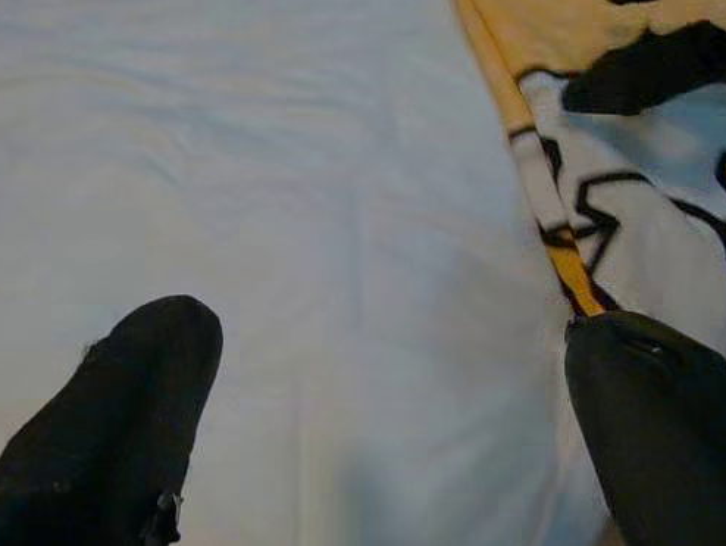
### What depth would a depth sensor at the camera report for pixel (237, 128) in metres? Round it. Answer in a sentence.
Along the camera's viewing axis, pixel (237, 128) is 0.38 m out.

### please estimate depth for pixel (572, 264)
Report lengths in metres. Round it. Answer in a sentence.
Pixel (572, 264) has a depth from the camera of 0.30 m.

### Please tell me whether pixel (491, 2) or pixel (637, 339) is farther from the camera. Answer in a sentence.
Of the two, pixel (491, 2) and pixel (637, 339), the farther is pixel (491, 2).

### Estimate how far pixel (413, 164) lies from pixel (243, 203) in the physical scene. Report lengths in metres. Round it. Answer in a sentence.
The Euclidean distance from pixel (243, 203) to pixel (413, 164) measures 0.10 m.

### How far is pixel (413, 164) from where the picture was taken in metres? Round it. Answer in a sentence.
Measured from the camera, pixel (413, 164) is 0.34 m away.

### is the camera less than 0.2 m away from pixel (545, 237)
(Y/N)
N

### Give me the depth of pixel (243, 203). Report lengths in metres. Round it. Answer in a sentence.
Seen from the camera, pixel (243, 203) lies at a depth of 0.34 m.

### Estimate the distance that separates pixel (237, 128) and pixel (637, 339). Report lengths in metres. Round it. Answer in a sentence.
The real-world distance between pixel (237, 128) and pixel (637, 339) is approximately 0.33 m.

